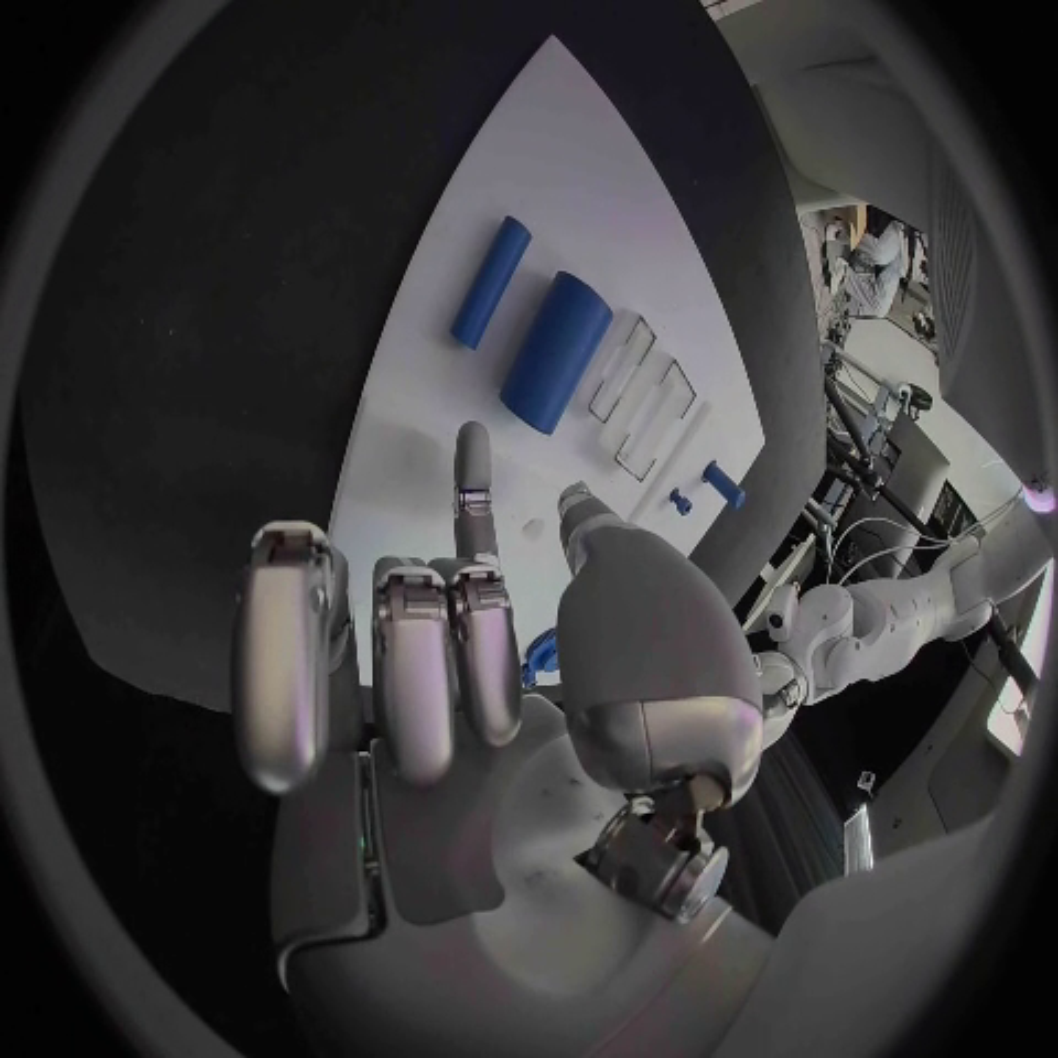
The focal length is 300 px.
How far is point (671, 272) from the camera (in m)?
0.148
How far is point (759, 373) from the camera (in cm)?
22.9
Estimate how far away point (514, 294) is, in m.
0.131
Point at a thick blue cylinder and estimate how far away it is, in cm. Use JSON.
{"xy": [571, 320], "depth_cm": 12.1}
